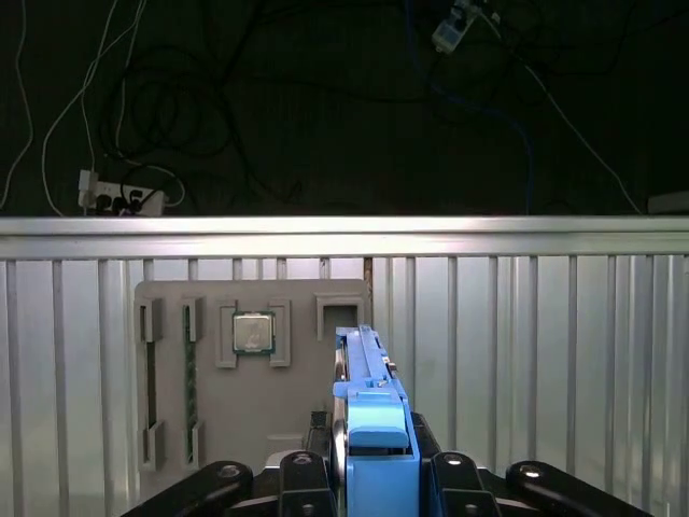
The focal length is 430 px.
(1) Tell me the distance from the viewpoint to the grey tray at (249, 414). In centimetres, please.
Solution: 38.0
(2) How far is it from the disk at (361, 372) over to the grey tray at (249, 414), in centimetres?
Solution: 25.5
(3) How far is the point at (363, 457) from the point at (303, 155), in centimetres?
Solution: 114.5
(4) Need the closer of the disk at (361, 372) and the point at (303, 155) to the camera.
Solution: disk at (361, 372)
(5) Distance from the point at (341, 237) to the point at (148, 339), in centimetres?
Solution: 18.7
(6) How much more remote from the camera is the point at (148, 339) than the point at (363, 457), in centimetres?
Solution: 23.4
